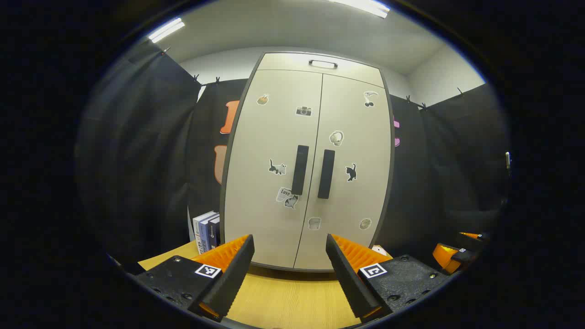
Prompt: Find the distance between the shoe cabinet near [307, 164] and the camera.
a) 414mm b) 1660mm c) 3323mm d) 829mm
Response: a

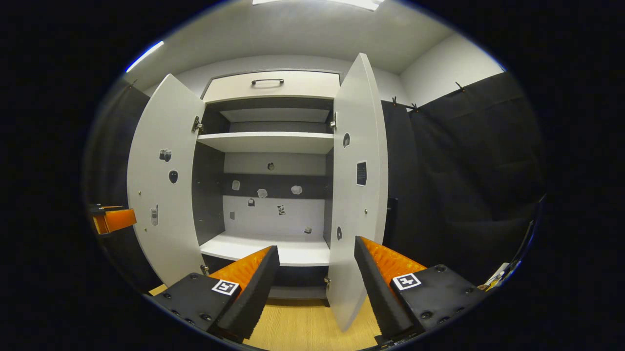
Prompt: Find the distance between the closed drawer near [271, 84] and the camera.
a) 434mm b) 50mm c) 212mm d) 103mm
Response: a

